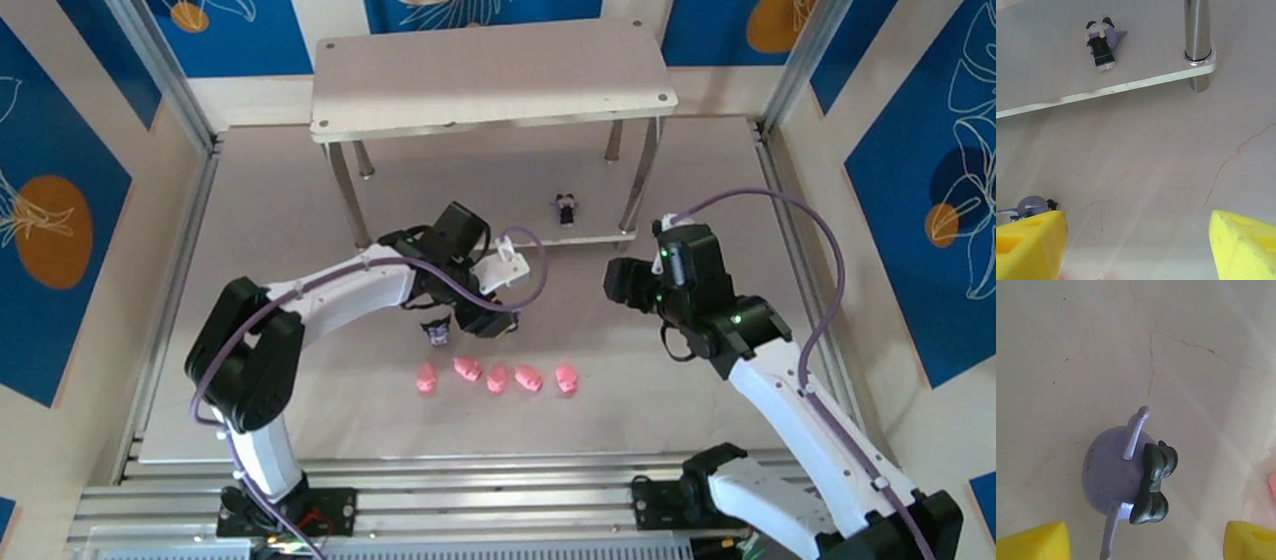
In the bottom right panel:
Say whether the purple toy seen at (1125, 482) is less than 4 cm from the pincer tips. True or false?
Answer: True
